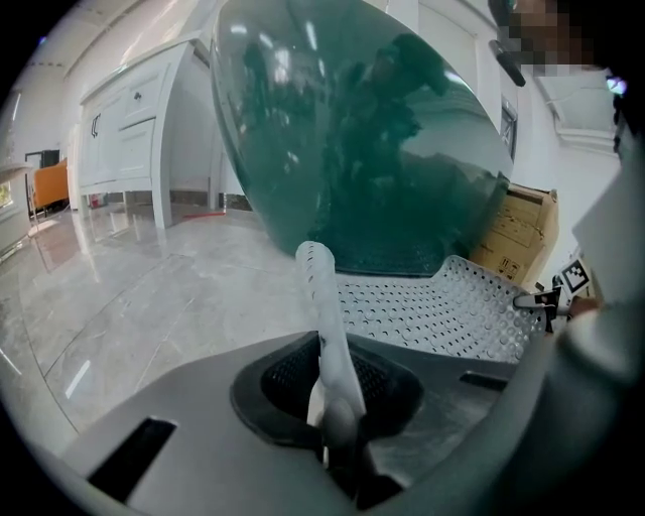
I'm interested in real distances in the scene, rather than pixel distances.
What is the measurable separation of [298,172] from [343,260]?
9.00 inches

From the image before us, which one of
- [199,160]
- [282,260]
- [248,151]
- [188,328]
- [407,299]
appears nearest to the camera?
[188,328]

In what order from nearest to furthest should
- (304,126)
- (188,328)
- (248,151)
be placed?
(188,328) → (304,126) → (248,151)

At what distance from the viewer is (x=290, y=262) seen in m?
0.403

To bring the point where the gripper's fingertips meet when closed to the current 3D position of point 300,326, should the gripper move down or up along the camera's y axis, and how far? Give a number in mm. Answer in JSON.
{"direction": "down", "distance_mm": 52}

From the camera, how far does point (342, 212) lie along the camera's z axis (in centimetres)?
31.2

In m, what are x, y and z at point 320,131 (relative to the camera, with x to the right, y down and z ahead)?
(-0.001, -0.216, 0.216)

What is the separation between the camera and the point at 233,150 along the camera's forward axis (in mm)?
293

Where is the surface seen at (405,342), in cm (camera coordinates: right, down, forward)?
(14.1, 14.2, 21.9)

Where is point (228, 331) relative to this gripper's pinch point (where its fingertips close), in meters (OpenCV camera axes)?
(-0.144, 0.053, 0.079)

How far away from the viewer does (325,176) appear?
0.270m

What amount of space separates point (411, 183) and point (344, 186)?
144 mm

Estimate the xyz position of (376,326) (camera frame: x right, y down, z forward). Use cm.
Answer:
(9.6, 12.0, 24.7)

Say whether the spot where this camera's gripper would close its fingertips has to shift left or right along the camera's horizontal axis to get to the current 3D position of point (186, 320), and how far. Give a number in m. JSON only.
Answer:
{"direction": "left", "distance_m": 0.216}

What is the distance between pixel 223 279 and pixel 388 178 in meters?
0.391

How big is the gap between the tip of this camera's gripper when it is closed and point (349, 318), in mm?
159

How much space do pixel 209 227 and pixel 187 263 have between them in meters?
0.300

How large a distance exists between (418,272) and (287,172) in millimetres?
473

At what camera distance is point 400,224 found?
0.327 meters

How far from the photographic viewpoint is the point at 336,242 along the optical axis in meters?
0.357

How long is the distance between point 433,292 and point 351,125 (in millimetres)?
458

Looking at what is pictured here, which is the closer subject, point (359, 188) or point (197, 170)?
point (359, 188)

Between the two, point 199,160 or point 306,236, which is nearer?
point 306,236

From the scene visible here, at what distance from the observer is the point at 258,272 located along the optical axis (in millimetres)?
333

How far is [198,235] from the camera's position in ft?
1.474

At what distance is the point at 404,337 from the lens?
22.9 centimetres

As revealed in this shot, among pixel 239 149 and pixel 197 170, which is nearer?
pixel 239 149
